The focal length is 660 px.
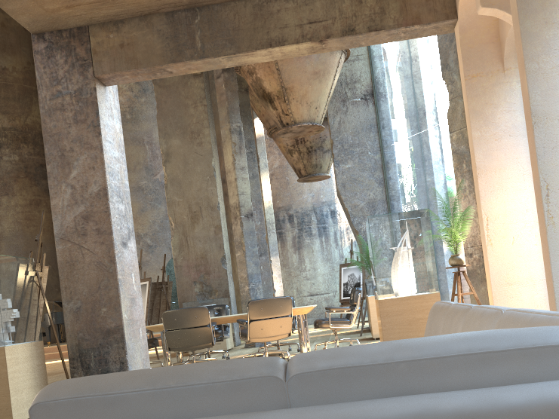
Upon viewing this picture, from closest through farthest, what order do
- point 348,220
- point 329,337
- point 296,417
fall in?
1. point 296,417
2. point 329,337
3. point 348,220

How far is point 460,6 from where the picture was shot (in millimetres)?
6556

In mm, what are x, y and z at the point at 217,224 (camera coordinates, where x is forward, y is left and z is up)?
(13735, 1274, -311)

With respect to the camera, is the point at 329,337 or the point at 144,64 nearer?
the point at 144,64

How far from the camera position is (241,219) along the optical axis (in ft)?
41.9

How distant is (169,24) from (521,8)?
3588 millimetres

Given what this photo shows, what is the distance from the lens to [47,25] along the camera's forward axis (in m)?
6.93

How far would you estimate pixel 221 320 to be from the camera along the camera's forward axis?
362 inches

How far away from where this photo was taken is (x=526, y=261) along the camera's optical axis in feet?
20.8

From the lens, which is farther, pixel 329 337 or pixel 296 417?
pixel 329 337

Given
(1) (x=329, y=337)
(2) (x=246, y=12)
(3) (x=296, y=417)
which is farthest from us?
(1) (x=329, y=337)

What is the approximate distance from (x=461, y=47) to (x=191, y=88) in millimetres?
8351

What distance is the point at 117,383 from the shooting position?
1298mm

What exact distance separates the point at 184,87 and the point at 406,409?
13.5 metres

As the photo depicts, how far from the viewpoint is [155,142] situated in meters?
21.4

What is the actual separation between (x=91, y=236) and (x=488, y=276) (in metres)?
3.98

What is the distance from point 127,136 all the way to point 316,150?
7.79 metres

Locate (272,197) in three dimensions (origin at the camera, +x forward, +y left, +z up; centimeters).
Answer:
(2032, 20, 36)

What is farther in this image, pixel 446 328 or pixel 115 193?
pixel 115 193

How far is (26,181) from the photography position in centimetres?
2210

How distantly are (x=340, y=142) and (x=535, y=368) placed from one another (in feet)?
39.7

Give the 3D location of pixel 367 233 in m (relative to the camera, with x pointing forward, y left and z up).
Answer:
(12.63, -1.67, -0.47)

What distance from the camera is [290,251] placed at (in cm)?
2000
